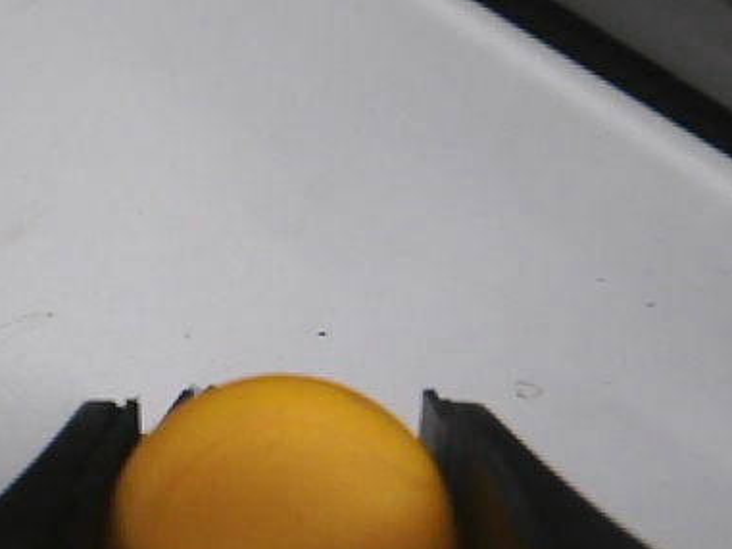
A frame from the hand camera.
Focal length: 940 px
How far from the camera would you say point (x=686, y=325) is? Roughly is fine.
~0.33 m

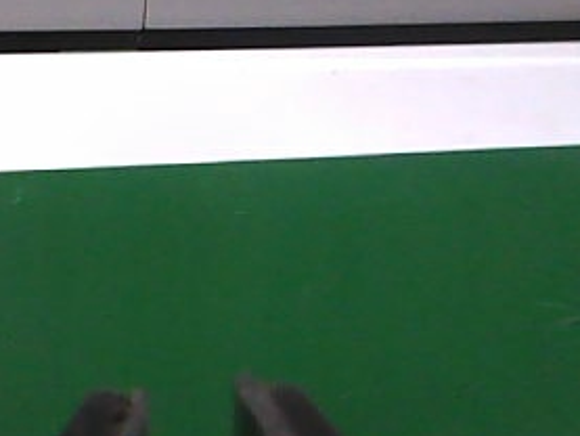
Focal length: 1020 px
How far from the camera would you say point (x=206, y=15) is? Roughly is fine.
~0.57 m

